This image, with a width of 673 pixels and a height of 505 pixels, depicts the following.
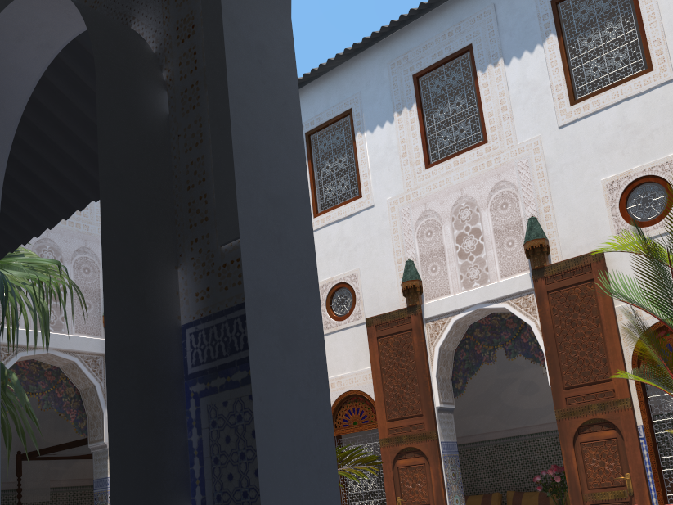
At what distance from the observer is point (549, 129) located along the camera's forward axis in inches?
237

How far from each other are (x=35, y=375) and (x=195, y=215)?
5538 millimetres

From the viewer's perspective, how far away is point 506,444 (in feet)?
26.5

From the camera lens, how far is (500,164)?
6.24 metres

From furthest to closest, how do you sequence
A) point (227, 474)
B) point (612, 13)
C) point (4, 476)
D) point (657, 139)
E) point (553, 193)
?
point (4, 476), point (612, 13), point (553, 193), point (657, 139), point (227, 474)

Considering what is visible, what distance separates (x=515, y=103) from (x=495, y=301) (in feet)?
5.54

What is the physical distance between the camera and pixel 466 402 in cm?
851

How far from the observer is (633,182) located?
216 inches

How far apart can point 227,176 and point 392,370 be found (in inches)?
212

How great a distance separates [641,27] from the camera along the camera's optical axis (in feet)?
18.7

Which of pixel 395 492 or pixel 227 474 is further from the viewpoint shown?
pixel 395 492

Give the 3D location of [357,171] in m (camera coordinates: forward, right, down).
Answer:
(7.28, 0.21, -0.79)

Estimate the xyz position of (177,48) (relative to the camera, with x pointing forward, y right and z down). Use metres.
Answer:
(1.37, -0.29, -0.37)

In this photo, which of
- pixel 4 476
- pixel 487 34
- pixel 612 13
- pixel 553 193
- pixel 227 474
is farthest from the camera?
pixel 4 476

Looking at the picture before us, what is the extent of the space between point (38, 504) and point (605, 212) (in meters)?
7.02

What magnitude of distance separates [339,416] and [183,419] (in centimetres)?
582

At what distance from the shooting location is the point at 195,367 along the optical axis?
1.17 metres

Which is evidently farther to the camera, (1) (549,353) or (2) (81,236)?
(2) (81,236)

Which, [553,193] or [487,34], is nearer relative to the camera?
[553,193]

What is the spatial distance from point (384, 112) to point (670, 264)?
148 inches

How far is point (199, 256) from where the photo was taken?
1216 millimetres

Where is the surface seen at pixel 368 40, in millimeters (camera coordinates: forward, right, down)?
(7455, 317, -2080)

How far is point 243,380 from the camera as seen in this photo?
109 cm
